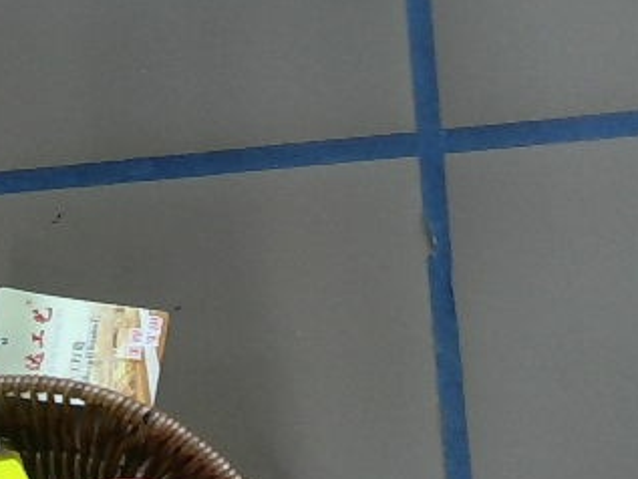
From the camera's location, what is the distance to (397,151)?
0.391 m

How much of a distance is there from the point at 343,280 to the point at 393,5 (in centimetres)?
11.6

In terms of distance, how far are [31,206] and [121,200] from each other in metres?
0.040

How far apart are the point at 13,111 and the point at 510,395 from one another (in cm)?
24.1

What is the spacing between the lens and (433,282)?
38.9 centimetres

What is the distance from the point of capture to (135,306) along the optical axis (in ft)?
1.278

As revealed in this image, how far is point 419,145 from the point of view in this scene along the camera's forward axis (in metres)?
0.391

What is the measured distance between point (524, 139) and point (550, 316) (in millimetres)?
72

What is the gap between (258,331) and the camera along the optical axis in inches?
15.32

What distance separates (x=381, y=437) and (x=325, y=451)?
0.024 metres

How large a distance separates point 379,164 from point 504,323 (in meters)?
0.082

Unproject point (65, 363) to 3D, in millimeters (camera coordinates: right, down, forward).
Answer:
(-102, 50, 365)

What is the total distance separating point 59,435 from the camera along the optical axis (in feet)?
1.215

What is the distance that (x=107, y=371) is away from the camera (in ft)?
1.232

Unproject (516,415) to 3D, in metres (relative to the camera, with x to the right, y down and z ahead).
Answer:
(0.078, 0.071, 0.387)

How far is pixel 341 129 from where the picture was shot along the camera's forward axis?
39.1cm

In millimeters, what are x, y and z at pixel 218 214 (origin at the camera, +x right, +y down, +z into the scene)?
(-42, -11, 391)

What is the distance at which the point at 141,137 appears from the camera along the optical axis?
39.3 centimetres
